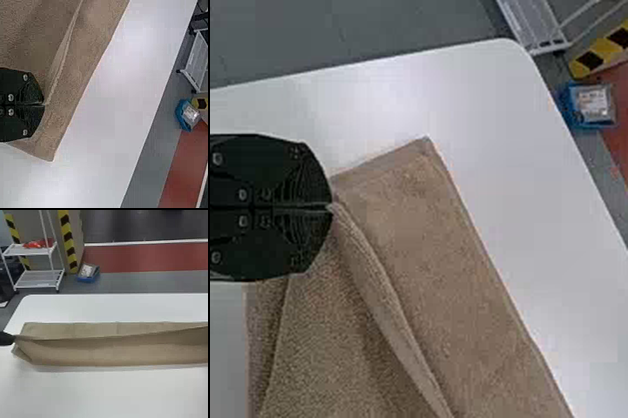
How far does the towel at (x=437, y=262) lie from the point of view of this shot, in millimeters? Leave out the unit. 302
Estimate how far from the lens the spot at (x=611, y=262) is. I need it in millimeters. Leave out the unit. 409
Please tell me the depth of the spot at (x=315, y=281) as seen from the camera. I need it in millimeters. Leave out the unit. 254
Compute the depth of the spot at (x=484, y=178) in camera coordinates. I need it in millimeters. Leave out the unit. 352
